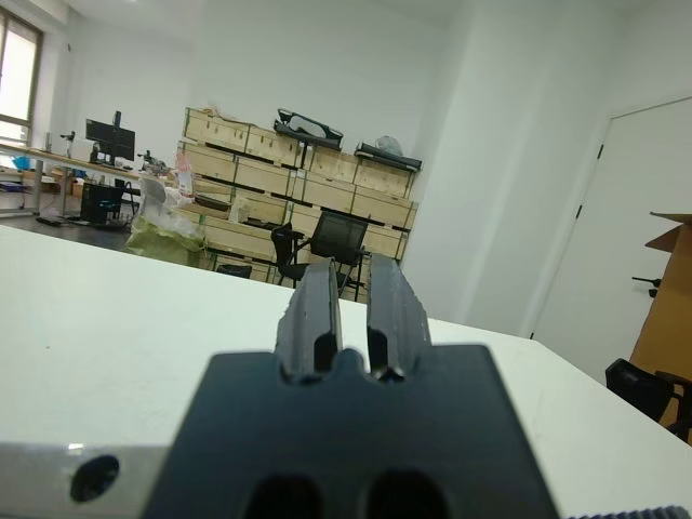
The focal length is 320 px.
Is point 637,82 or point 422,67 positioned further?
point 422,67

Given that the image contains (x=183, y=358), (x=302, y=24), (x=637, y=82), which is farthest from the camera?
(x=302, y=24)

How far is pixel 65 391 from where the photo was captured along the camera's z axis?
0.23 meters

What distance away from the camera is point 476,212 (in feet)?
8.55

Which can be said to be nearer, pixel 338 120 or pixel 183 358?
pixel 183 358

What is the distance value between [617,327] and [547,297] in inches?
26.06

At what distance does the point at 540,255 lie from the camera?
2669mm

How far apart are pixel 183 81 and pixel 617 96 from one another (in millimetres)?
4398

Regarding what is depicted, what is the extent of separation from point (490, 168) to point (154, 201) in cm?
259.7

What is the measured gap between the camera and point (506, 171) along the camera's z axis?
2.57m

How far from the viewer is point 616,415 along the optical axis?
0.45 m

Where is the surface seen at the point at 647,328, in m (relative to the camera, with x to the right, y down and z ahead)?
(1.528, 0.267, 1.669)

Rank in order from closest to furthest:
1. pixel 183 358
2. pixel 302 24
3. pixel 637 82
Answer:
pixel 183 358
pixel 637 82
pixel 302 24

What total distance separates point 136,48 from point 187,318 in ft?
16.42

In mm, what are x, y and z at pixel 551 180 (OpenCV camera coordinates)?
(1570, -788, 2584)

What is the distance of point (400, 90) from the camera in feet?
9.97

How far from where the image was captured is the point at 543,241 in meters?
2.65

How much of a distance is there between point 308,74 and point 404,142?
108.6cm

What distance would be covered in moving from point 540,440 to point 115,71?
5374mm

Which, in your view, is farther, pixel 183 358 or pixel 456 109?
pixel 456 109

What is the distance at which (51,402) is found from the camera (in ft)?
0.72

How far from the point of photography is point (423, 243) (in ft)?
8.66

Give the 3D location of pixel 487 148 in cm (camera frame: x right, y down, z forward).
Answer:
(102.8, -102.3, 254.2)
